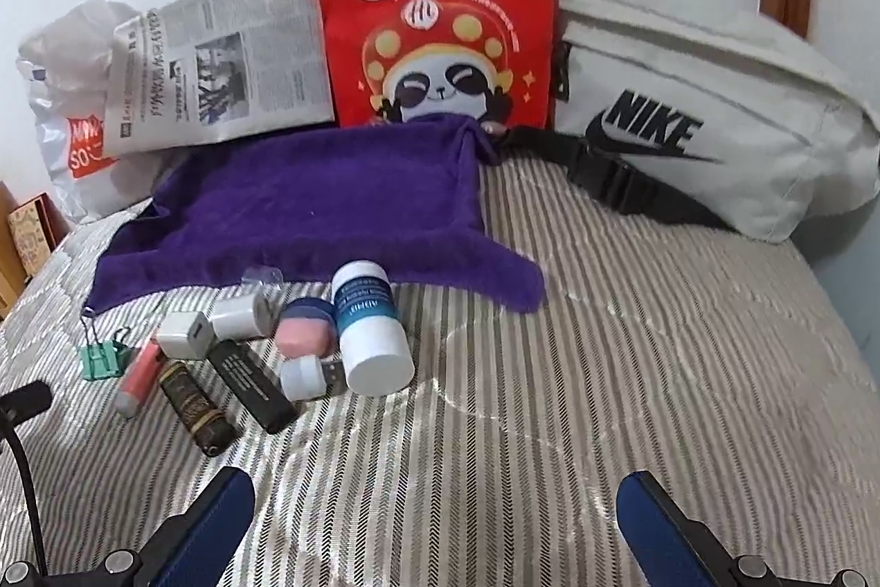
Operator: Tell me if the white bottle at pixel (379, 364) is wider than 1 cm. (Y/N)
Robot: Y
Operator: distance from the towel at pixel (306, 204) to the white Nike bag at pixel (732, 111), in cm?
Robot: 38.5
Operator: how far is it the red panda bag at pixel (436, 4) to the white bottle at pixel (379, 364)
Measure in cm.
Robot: 35.2
